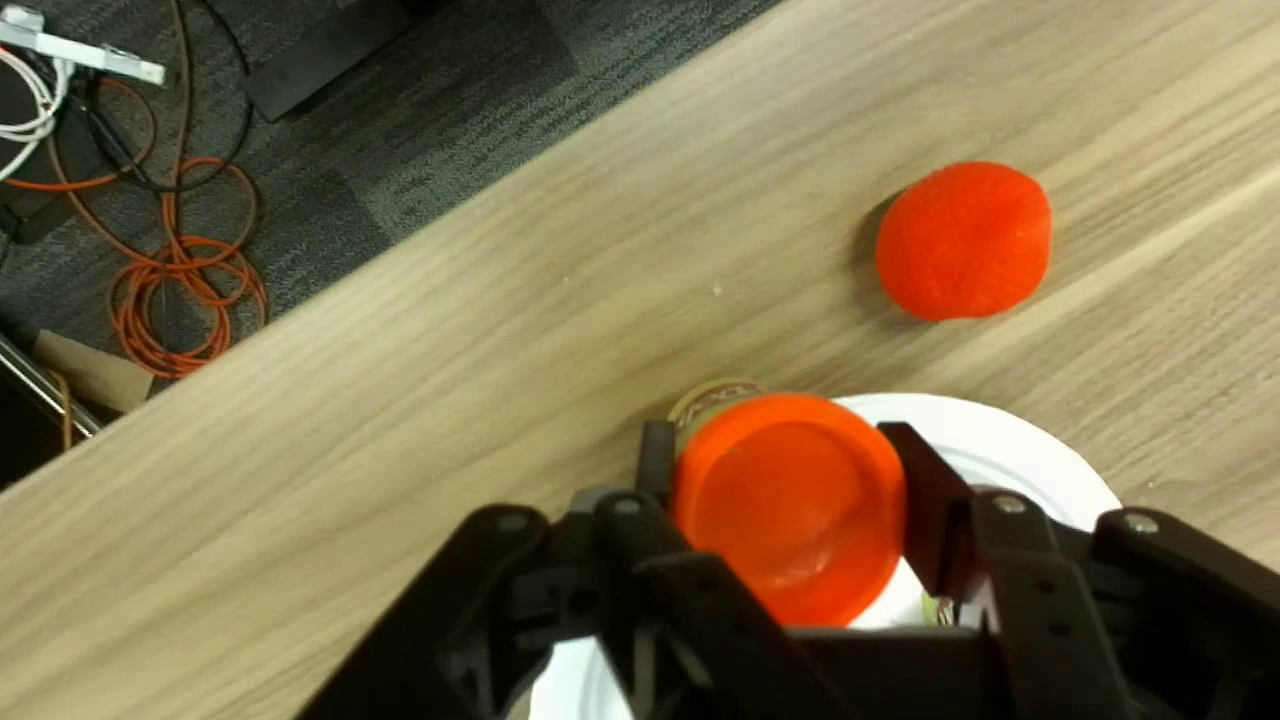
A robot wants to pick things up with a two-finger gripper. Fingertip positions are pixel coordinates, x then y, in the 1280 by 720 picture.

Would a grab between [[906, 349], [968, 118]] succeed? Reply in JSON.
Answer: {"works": true}

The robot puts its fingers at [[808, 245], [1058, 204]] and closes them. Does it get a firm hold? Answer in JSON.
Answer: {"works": true}

